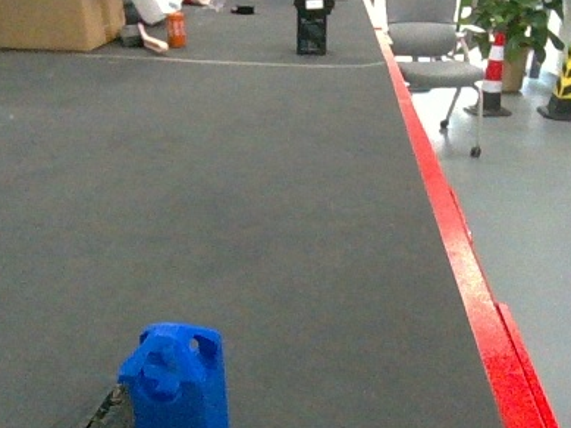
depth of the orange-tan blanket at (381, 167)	Not in the image
estimated depth of the surface at (342, 94)	1170 millimeters
the red strip at (489, 330) depth from viewpoint	476 millimeters
